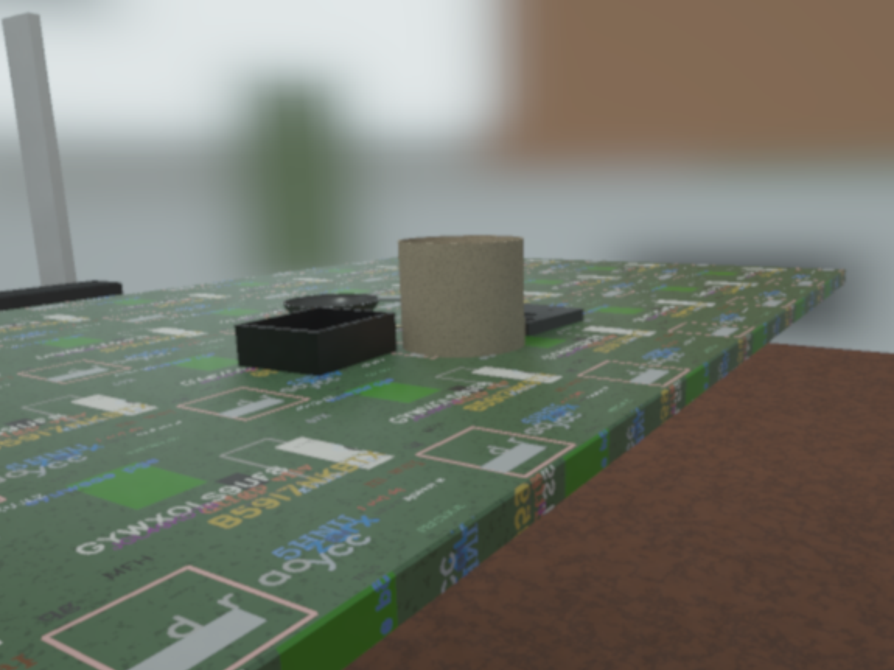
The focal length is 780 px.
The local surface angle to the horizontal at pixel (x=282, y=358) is 90°.
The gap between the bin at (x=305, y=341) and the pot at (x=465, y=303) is 0.9 centimetres.
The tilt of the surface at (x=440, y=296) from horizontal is 90°.
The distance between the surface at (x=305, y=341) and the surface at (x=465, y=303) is 16.3 centimetres.
